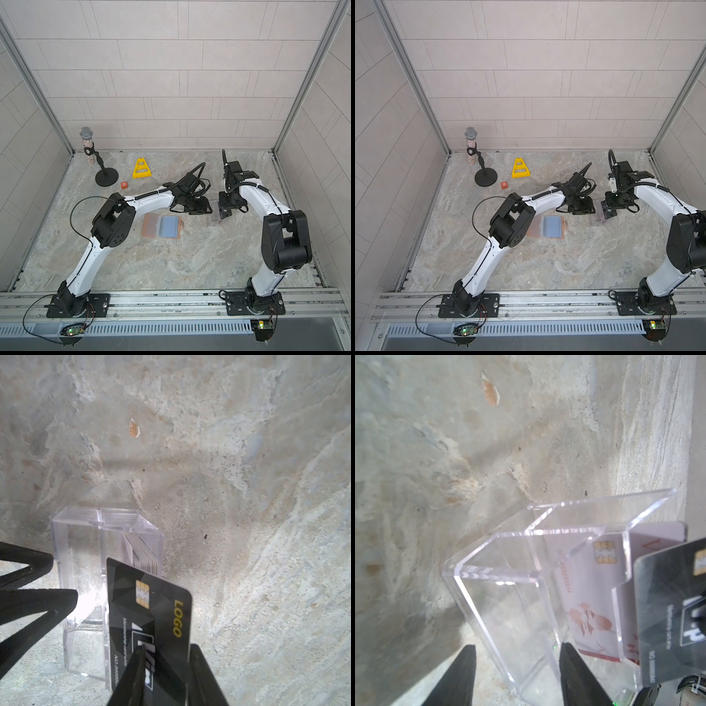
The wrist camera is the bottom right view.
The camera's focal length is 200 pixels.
> What's the 3D distance point (575,449) to point (431,556)? Measure in millimetres. Format: JSON
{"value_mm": 113}
> What distance separates point (576,657) from point (424,497)? Measure in millimetres. Format: JSON
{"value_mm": 88}
> Point (546,376) or point (576,657), which one's closer? Format: JSON
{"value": "point (576,657)"}
> Is point (424,497) further back in the scene than point (575,449)? Format: JSON
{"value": false}
> In the actual world, point (546,376) is how far from point (453,556)? Measure in millimetres. Format: JSON
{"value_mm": 107}
